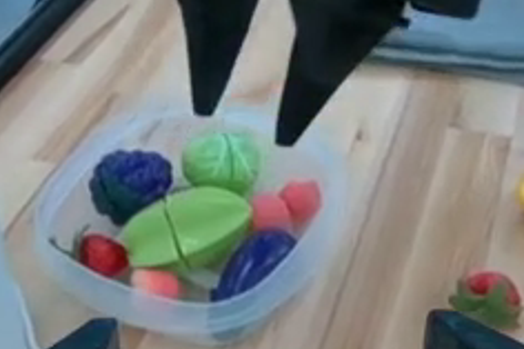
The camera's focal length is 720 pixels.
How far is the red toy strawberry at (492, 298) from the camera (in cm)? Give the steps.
True size: about 3.4 cm
Edge pixels: (459, 283), (519, 311)
Size in pixels = sqrt((519 - 459)^2 + (311 - 283)^2) = 66 px
Depth = focal length * true size / size in pixels = 720 * 3.4 / 66 = 37.1 cm
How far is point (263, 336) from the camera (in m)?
0.418
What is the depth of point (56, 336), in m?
0.432
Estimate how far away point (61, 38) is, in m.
0.659
